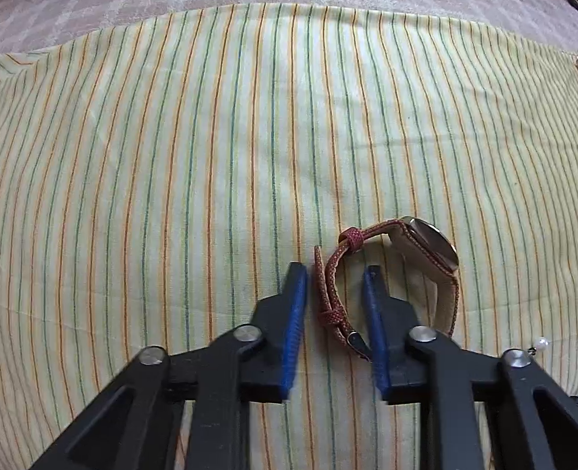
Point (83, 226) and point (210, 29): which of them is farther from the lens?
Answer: point (210, 29)
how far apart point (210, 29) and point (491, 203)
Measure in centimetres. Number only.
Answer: 18.3
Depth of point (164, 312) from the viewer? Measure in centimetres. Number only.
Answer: 11.7
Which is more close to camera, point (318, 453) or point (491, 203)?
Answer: point (318, 453)
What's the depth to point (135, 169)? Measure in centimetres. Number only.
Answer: 12.8
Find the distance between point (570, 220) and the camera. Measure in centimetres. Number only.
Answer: 14.1
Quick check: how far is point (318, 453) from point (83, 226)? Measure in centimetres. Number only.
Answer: 13.9
